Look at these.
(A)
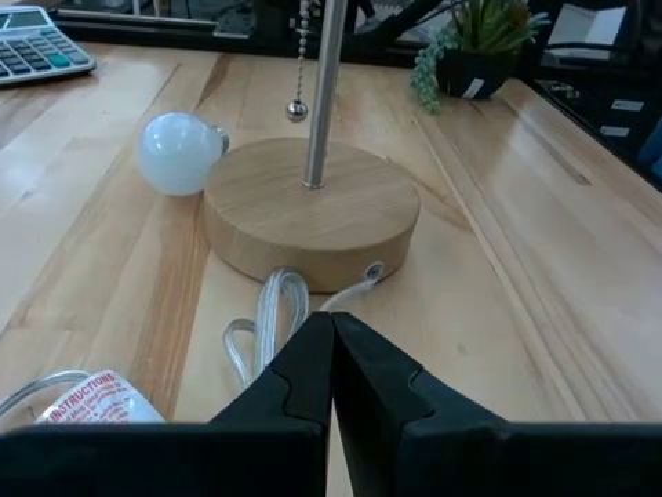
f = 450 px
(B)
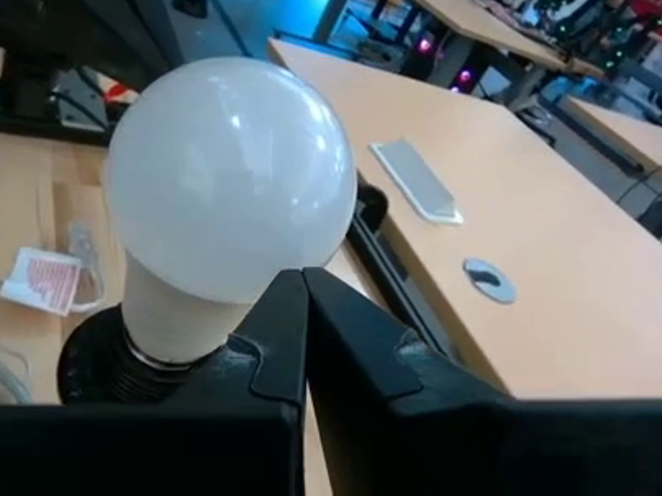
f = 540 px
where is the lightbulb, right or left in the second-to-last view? left
